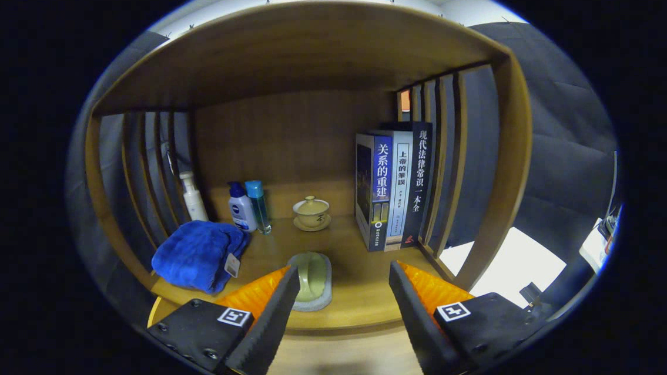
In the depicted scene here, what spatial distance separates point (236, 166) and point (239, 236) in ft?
0.763

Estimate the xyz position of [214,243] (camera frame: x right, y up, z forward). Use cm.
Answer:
(-21.0, -11.1, 27.7)

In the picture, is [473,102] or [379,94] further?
[473,102]

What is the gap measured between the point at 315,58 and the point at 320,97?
22.2 cm

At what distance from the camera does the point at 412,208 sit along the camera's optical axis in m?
0.325

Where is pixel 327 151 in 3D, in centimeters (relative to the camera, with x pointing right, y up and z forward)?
(-1.5, 10.5, 47.6)

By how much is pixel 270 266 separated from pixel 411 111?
45.5 cm

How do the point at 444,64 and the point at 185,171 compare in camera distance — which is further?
the point at 185,171

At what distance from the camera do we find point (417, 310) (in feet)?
0.227

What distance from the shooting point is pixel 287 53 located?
7.18 inches

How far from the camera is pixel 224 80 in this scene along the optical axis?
0.237 metres

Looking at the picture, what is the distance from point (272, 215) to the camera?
528 millimetres

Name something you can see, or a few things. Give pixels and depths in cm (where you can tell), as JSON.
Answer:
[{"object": "small lidded tea bowl", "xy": [312, 212], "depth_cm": 42.4}, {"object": "white pump bottle", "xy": [193, 197], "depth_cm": 37.8}, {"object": "clear blue bottle", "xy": [257, 205]}, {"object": "folded blue towel", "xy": [197, 254], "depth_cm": 25.2}, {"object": "wooden countertop", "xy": [361, 284], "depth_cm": 27.4}]

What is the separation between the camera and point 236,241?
32.8 cm

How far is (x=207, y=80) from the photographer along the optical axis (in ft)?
0.694

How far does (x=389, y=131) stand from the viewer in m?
0.290

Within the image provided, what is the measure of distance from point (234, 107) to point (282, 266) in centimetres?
45.4

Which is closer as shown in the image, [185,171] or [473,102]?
[185,171]
